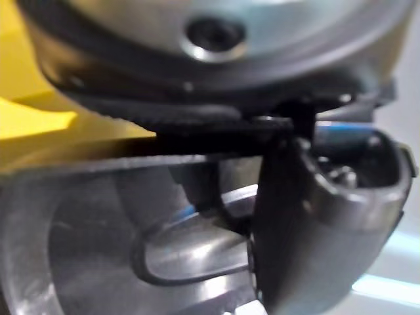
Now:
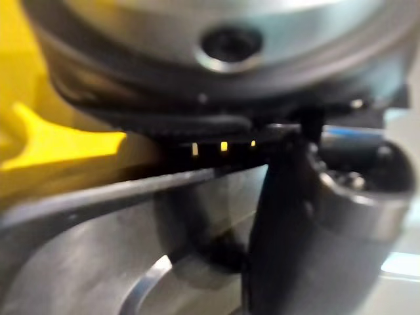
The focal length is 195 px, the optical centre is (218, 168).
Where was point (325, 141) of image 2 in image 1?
moved
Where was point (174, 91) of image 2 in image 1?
moved
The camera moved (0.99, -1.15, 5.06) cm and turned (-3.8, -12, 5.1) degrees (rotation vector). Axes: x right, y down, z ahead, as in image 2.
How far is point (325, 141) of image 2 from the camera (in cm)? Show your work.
In image 1: it moved, so can't triangulate
Depth by eye ≈ 5.1 cm
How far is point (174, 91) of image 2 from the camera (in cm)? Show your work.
In image 1: it moved, so can't triangulate
Depth by eye ≈ 5.2 cm
